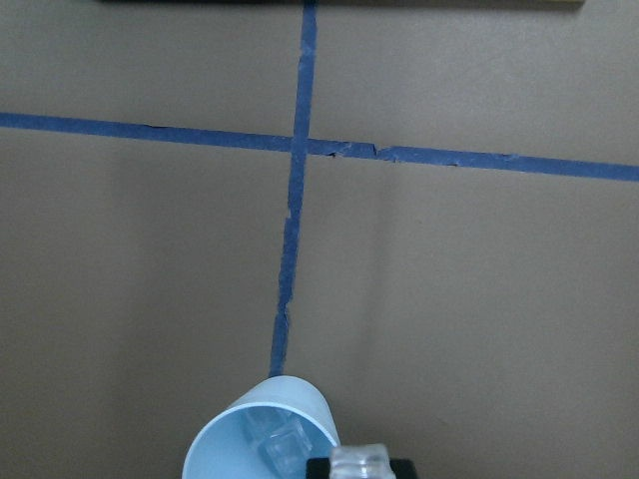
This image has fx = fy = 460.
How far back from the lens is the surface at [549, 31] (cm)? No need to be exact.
29 centimetres
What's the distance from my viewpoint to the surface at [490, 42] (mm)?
290 millimetres
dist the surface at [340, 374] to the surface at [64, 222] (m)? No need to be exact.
0.21 metres
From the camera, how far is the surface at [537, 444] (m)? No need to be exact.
0.28 metres
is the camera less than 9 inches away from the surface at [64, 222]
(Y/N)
N
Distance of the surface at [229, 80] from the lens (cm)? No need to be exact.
30 centimetres
